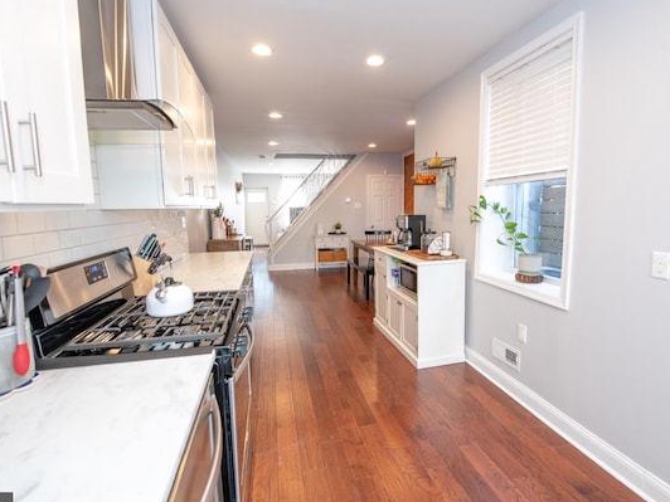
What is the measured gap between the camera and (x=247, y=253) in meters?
3.88

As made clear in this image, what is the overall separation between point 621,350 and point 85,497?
2.26 meters

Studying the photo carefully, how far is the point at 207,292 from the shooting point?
2048mm

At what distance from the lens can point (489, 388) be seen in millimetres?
2733

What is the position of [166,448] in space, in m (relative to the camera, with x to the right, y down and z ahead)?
(-0.36, 0.43, 0.76)

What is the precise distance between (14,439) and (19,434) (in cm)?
2

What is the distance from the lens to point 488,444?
2095mm

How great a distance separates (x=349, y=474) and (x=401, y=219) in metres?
2.82

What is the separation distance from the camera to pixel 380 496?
1.73 metres

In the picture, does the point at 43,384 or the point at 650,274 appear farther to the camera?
the point at 650,274

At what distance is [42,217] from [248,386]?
3.91 ft

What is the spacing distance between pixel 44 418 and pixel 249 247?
6.75 m

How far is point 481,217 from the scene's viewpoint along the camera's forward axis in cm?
292

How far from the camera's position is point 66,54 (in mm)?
941

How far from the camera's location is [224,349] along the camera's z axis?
1270mm

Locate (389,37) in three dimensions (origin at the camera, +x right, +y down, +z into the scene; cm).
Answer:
(37, -146, 246)

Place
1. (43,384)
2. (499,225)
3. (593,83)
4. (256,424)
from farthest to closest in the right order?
(499,225) > (256,424) > (593,83) > (43,384)

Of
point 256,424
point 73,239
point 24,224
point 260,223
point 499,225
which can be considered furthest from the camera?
point 260,223

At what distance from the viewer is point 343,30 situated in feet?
7.73

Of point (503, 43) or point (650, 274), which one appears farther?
point (503, 43)

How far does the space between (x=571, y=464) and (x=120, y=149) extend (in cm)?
289

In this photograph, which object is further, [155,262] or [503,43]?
[503,43]

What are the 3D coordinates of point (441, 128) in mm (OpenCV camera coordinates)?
(1016, -1170, 3471)
